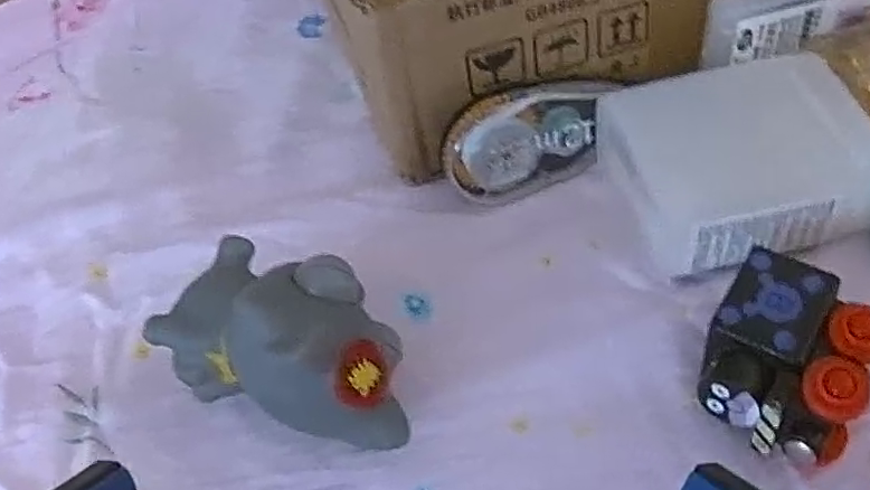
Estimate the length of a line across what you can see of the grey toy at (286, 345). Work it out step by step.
True size: about 4.2 cm
Edges: (268, 412), (312, 257)
Size in pixels = sqrt((312 - 268)^2 + (412 - 257)^2) = 161 px
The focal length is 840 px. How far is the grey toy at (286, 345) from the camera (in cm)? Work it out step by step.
Depth = focal length * true size / size in pixels = 840 * 4.2 / 161 = 21.9 cm
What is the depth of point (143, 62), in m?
0.375
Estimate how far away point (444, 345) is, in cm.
25.4
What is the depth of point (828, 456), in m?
0.205
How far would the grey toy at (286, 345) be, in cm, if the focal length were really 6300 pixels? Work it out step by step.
Depth = focal length * true size / size in pixels = 6300 * 4.2 / 161 = 164.3 cm
